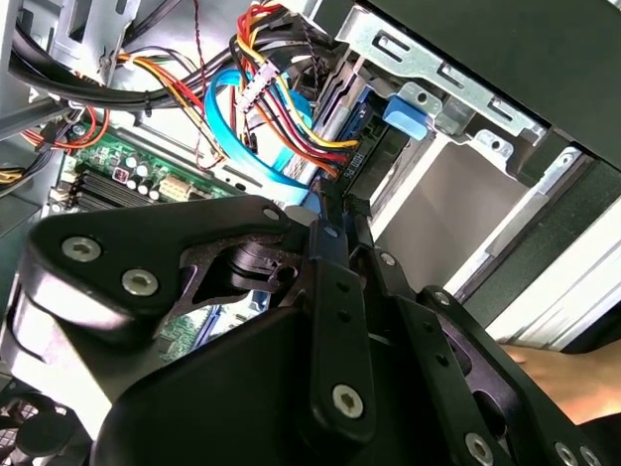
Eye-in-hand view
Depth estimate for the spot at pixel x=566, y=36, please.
124 millimetres
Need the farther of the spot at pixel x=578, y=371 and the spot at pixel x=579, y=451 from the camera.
The spot at pixel x=578, y=371
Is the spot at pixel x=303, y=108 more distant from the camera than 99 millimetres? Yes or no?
Yes
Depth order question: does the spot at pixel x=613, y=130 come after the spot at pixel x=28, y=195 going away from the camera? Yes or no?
No
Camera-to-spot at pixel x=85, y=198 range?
315 millimetres
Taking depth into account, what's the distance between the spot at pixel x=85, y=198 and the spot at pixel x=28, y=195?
62 millimetres
